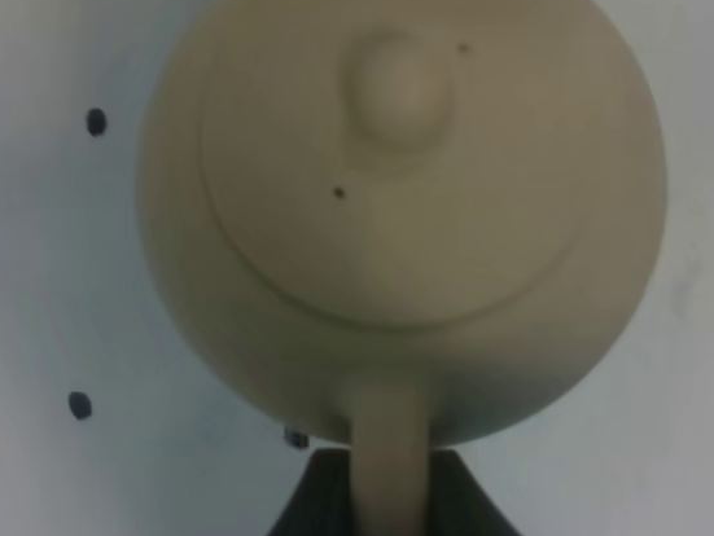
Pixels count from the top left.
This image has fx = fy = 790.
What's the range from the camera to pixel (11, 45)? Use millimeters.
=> 251 mm, roughly.
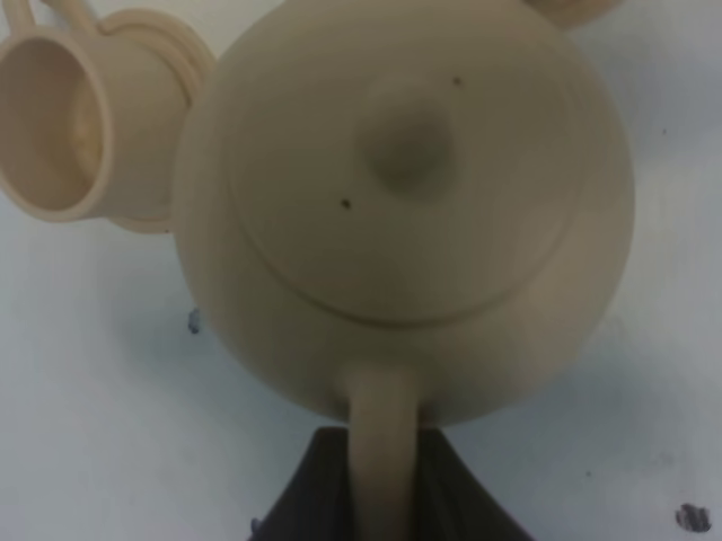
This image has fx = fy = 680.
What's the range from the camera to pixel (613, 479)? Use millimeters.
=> 191 mm, roughly.
